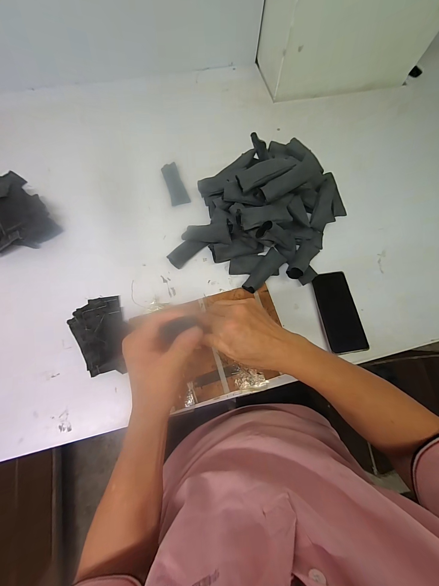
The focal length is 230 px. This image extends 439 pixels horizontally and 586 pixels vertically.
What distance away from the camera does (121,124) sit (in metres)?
0.612

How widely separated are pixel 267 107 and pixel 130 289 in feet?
2.018

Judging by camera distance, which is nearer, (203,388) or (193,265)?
(203,388)

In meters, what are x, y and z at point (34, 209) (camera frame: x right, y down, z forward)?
(-0.395, -0.178, 0.489)

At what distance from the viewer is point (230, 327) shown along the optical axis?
237 millimetres

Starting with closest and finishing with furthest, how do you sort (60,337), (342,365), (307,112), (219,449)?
1. (342,365)
2. (219,449)
3. (60,337)
4. (307,112)

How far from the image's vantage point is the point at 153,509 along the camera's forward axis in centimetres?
24.9

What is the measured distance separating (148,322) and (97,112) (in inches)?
28.66

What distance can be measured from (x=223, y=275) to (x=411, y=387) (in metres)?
0.829

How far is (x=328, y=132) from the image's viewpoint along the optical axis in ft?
1.933

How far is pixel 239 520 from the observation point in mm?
218

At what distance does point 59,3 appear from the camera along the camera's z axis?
1.848 ft

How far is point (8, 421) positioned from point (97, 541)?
28.2 centimetres

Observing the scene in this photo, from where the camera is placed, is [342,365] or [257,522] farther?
[342,365]

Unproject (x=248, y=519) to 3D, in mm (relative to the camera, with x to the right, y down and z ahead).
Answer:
(28, 214, 216)

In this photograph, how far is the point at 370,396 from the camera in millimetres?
256

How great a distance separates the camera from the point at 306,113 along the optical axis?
61.7 cm

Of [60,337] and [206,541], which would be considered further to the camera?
[60,337]

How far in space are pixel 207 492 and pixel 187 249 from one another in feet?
1.272

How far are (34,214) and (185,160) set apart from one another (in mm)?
353

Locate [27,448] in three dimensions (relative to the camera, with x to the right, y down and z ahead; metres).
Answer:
(-0.309, 0.249, 0.367)

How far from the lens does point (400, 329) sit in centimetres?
46.8

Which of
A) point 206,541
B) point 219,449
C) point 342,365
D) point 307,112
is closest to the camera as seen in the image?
point 206,541
